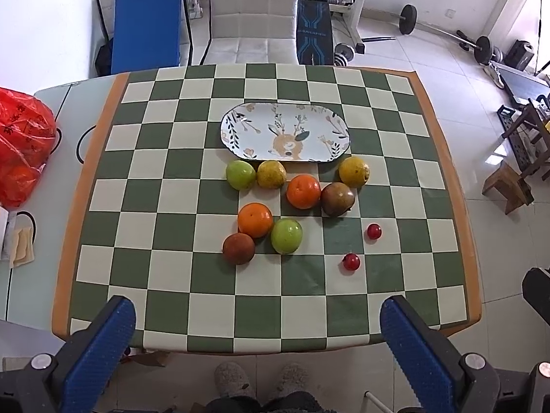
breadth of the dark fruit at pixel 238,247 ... 5.3 cm
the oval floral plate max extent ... 27.4 cm
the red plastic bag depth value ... 45.3 cm
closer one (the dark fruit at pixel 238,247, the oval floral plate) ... the dark fruit
